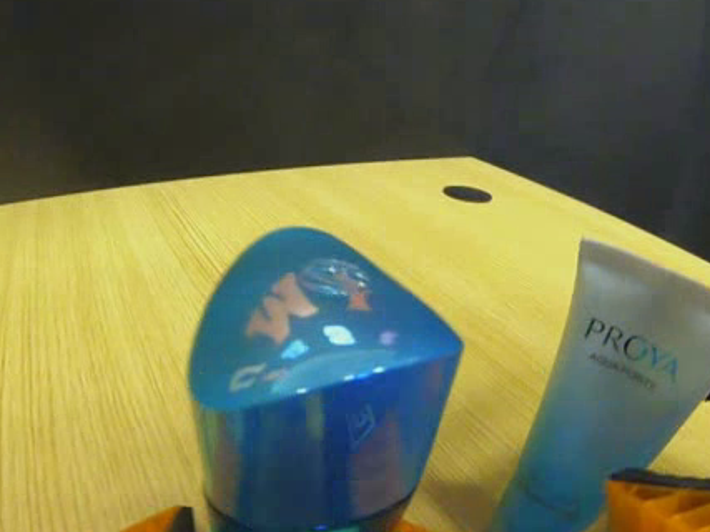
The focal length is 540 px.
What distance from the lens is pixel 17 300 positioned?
1.015 feet

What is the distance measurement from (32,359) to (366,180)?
43.4 centimetres

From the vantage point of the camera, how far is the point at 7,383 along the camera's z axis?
234 millimetres

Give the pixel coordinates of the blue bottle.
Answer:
(313,431)

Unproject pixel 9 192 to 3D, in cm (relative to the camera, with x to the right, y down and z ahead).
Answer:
(-34.8, -9.1, 45.6)

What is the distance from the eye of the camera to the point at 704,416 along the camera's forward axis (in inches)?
10.31

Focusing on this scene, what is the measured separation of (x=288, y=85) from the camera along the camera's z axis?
55.6 cm

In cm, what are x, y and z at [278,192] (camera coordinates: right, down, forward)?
(-7.7, -8.7, 54.0)

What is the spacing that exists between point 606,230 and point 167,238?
17.44 inches

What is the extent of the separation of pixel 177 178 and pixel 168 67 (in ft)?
0.468

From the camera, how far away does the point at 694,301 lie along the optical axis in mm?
109

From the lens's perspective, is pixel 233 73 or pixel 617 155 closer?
pixel 233 73

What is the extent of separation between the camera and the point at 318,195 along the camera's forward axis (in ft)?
1.764

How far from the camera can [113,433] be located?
8.57 inches

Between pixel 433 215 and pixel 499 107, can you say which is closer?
pixel 433 215

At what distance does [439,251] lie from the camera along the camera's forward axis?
1.433 feet

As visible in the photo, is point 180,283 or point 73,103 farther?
point 73,103

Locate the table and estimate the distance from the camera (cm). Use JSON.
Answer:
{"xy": [47, 281], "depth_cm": 33.5}

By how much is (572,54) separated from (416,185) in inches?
12.46
